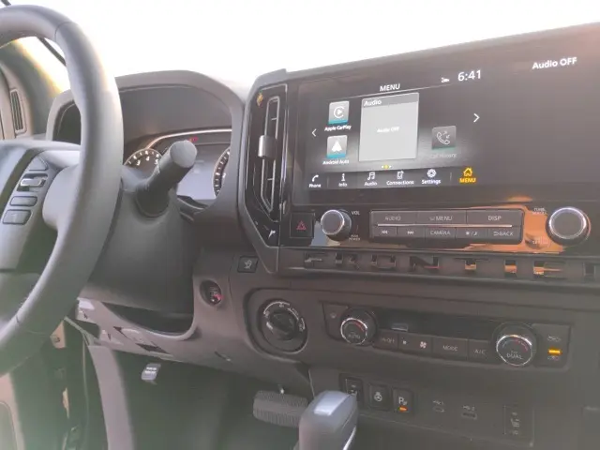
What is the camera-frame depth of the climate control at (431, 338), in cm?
44.2
